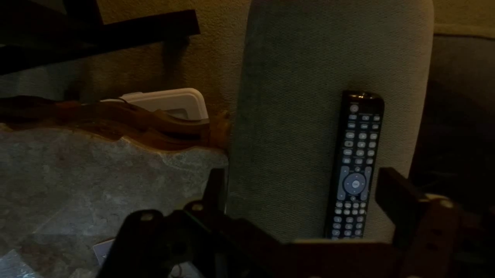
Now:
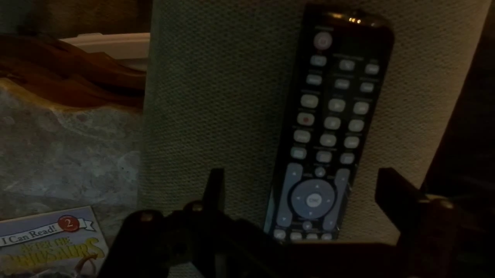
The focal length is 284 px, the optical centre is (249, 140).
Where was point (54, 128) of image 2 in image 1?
[160, 166]
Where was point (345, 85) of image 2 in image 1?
[366, 126]
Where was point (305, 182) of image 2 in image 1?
[350, 175]
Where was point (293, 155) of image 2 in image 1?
[344, 161]
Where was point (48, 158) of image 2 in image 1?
[154, 188]
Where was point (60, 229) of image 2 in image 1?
hidden
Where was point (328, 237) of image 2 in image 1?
[364, 204]
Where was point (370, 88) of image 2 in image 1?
[377, 127]
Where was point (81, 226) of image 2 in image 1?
hidden
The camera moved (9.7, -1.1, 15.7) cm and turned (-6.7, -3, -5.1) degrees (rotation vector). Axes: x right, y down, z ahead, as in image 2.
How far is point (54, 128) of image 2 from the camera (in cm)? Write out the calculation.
Same point in image 1: (160, 166)
Lens distortion: small
With the camera's turn undone = (160, 166) rotated by (6.7, 3, 5.1) degrees = (176, 125)
Disparity in x = 176 - 54 = 122 px
Pixels from centre = 176 - 249 = -73 px
Depth = (focal length * move right - pixels from centre * move ahead) / disparity = (284 * 9.7 - (-73) * 15.7) / 122 = (2754.8 - (-1146.1)) / 122 = 3900.9 / 122 = 32.0 cm
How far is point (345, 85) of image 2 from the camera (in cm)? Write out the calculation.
Same point in image 1: (366, 126)
Lens distortion: small
With the camera's turn undone = (366, 126) rotated by (6.7, 3, 5.1) degrees = (387, 103)
Disparity in x = 387 - 345 = 42 px
Pixels from centre = 387 - 249 = 138 px
Depth = (focal length * move right - pixels from centre * move ahead) / disparity = (284 * 9.7 - 138 * 15.7) / 42 = (2754.8 - 2166.6) / 42 = 588.2 / 42 = 14.0 cm
